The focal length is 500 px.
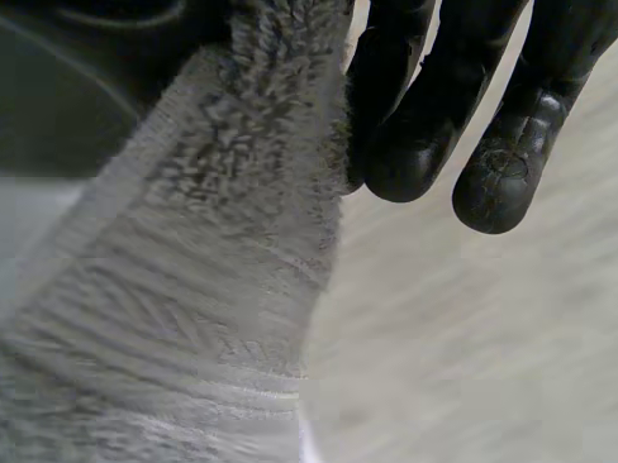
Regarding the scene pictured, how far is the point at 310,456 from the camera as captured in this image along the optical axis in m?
0.64

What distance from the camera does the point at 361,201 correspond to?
67.9 centimetres

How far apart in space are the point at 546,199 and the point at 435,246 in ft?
0.47

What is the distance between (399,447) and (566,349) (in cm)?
22.9

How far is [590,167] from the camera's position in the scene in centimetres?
57.5

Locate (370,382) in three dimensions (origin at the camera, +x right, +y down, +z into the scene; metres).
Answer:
(0.078, 0.192, 0.627)

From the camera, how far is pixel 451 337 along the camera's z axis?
1.969ft

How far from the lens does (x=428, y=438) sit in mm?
588

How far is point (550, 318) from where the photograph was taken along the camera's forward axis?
56.1 cm

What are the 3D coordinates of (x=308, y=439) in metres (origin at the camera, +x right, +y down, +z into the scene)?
(0.000, 0.270, 0.645)

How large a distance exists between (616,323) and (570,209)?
0.14 m

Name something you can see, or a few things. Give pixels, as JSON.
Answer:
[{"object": "towel", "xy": [189, 315]}]

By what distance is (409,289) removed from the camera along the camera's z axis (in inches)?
24.84

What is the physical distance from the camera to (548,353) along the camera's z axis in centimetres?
55.5

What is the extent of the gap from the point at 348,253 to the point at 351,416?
0.21 metres
